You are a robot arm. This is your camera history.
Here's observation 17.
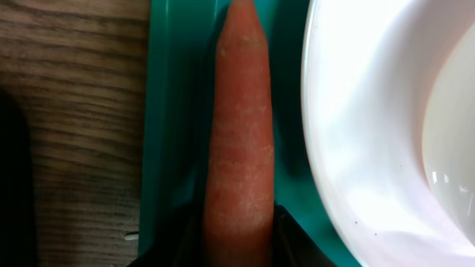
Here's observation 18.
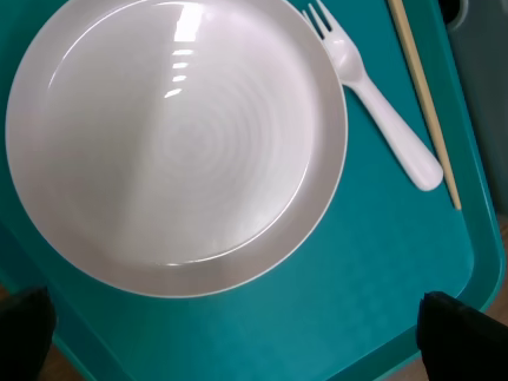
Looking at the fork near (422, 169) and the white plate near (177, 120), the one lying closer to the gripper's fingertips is the white plate.
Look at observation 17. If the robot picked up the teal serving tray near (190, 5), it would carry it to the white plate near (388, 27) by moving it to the right in the frame.
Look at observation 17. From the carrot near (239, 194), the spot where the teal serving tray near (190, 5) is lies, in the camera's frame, 1.4 cm to the left, 5.3 cm up and 0.2 cm forward.
